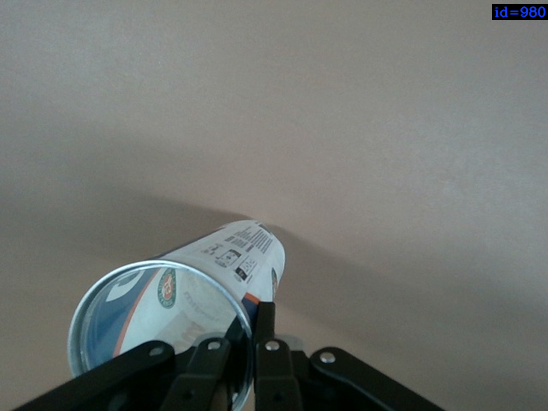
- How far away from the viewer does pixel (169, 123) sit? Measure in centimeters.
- 32.9 cm
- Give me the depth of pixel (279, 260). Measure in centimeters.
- 29.2 cm
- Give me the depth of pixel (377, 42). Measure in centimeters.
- 31.2 cm
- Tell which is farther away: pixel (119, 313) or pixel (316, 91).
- pixel (316, 91)
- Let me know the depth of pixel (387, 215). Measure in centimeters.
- 33.8 cm
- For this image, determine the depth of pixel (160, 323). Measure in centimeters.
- 19.3 cm
